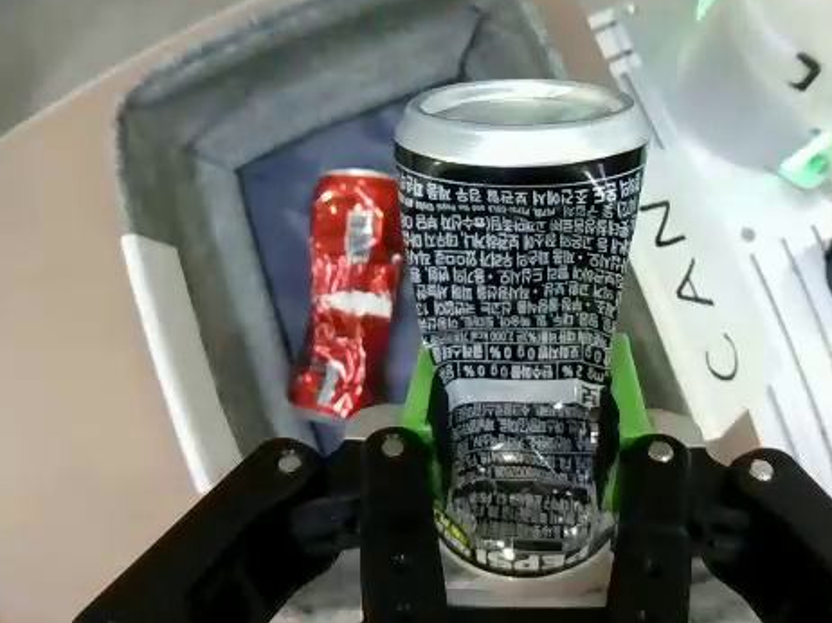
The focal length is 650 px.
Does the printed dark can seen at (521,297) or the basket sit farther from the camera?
The basket

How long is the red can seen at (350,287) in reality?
0.130 m

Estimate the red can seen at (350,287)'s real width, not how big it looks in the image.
0.045 m

